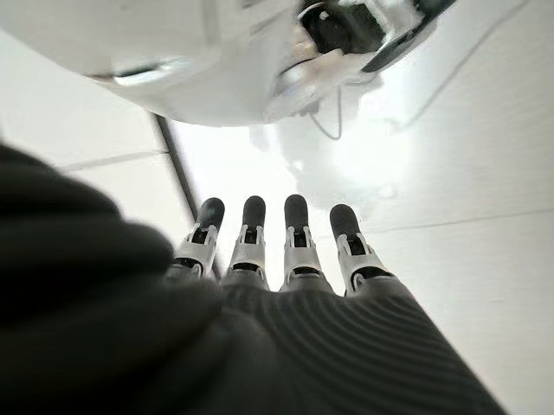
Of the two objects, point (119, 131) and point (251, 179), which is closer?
point (119, 131)

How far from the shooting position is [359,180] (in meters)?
0.588

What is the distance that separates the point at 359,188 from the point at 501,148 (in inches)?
10.12

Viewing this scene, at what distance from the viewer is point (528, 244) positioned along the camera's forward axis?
0.498 m

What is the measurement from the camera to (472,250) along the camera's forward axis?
0.542 m

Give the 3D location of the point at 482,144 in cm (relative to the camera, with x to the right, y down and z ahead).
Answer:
(42.9, -12.2, 48.1)

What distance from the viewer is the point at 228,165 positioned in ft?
2.175

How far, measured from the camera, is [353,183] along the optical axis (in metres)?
0.595

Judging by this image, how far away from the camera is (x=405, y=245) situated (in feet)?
1.952

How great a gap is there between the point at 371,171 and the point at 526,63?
306 mm

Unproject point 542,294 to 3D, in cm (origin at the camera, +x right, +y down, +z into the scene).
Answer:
(59.1, 17.5, 51.1)

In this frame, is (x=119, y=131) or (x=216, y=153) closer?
(x=119, y=131)

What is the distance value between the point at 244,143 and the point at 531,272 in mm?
669

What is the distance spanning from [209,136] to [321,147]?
0.910 feet

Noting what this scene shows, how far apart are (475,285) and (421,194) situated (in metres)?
0.238

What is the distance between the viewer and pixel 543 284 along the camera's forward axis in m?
0.506

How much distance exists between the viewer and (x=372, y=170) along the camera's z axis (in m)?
0.572

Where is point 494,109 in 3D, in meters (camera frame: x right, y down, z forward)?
(0.434, -0.182, 0.460)

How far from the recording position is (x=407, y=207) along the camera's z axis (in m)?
0.569

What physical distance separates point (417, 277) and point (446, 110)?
37.0 centimetres

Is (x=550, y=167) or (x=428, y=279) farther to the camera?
(x=428, y=279)
